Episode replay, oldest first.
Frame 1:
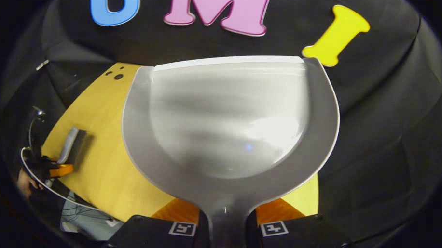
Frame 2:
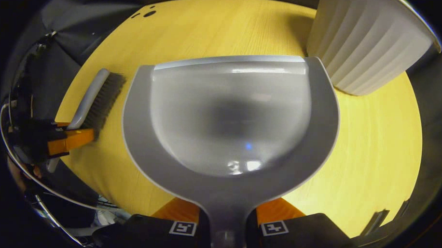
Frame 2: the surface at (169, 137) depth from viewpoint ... 16.3 cm
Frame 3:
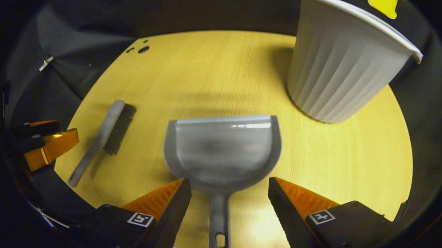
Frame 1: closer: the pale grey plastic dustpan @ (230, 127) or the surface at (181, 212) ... the surface at (181, 212)
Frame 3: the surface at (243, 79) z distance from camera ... 38.7 cm
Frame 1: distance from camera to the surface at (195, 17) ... 41.0 cm
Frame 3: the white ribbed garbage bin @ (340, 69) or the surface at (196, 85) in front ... the white ribbed garbage bin @ (340, 69)
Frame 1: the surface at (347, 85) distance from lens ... 48.3 cm
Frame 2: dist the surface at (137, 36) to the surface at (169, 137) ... 42.3 cm
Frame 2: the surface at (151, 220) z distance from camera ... 6.6 cm
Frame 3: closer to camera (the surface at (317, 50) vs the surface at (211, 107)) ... the surface at (317, 50)
